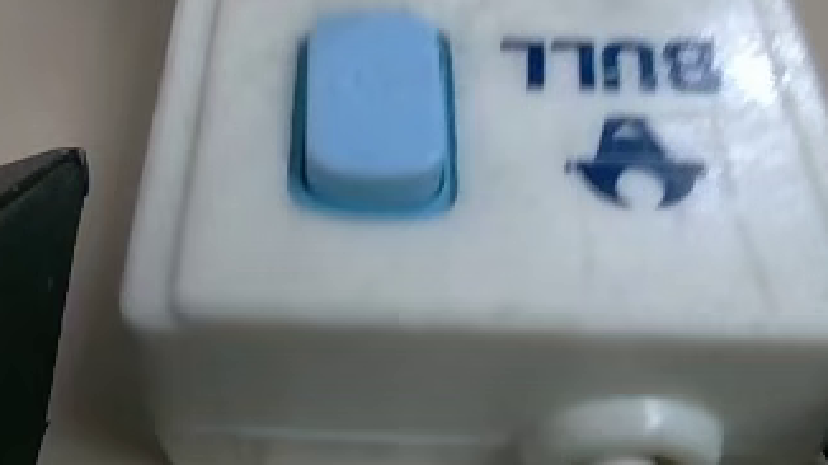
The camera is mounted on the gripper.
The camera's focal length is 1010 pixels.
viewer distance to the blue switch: 8.1 cm.
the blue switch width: 1.2 cm.
